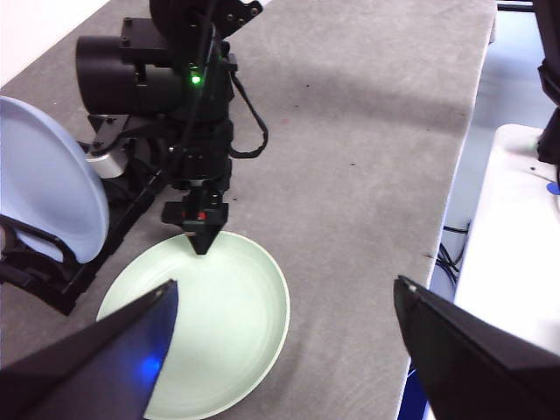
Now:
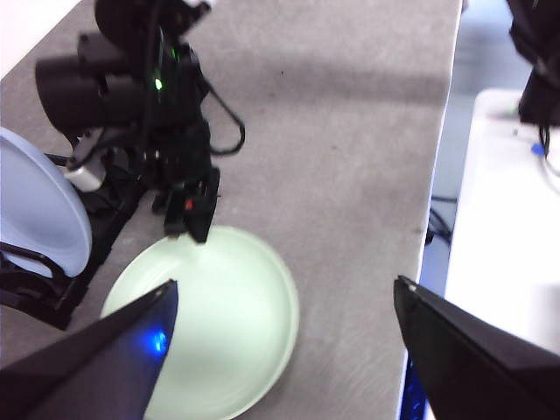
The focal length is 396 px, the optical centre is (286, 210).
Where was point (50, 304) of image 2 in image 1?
[57, 288]
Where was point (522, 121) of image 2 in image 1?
[541, 159]
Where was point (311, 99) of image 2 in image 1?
[334, 114]
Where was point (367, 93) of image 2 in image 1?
[390, 114]
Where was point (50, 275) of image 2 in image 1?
[61, 259]
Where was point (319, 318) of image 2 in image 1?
[323, 332]
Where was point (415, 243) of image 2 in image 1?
[424, 267]
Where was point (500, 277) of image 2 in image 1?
[507, 311]
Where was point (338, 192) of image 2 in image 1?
[352, 208]
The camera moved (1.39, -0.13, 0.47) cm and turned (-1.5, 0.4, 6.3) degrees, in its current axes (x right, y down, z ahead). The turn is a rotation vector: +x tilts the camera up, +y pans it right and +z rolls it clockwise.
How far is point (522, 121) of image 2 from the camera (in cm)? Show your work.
Match in image 1: (541, 159)
Lens distortion: small
Corrected for the turn = (541, 159) rotated by (1.5, -0.4, -6.3) degrees = (531, 121)
Parallax in x = 531 - 522 = 9 px, too small to triangulate
Depth ≈ 49.7 cm
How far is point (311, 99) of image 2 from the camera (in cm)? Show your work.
Match in image 1: (334, 114)
Lens distortion: small
Corrected for the turn = (334, 114) rotated by (1.5, -0.4, -6.3) degrees = (320, 98)
Parallax in x = 320 - 311 = 9 px, too small to triangulate
Depth ≈ 58.6 cm
